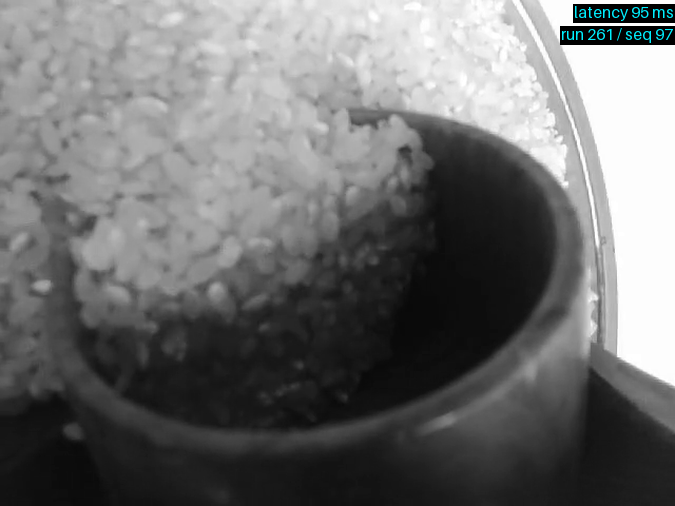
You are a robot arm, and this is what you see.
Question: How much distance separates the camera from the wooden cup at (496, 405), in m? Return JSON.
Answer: {"estimate_m": 0.058}

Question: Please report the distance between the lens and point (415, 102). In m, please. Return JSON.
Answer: {"estimate_m": 0.110}

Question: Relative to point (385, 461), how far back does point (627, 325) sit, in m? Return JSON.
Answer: {"estimate_m": 0.144}

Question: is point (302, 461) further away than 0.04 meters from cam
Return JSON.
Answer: {"estimate": true}

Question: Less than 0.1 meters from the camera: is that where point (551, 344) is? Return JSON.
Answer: {"estimate": true}

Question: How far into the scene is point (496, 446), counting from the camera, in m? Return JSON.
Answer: {"estimate_m": 0.061}

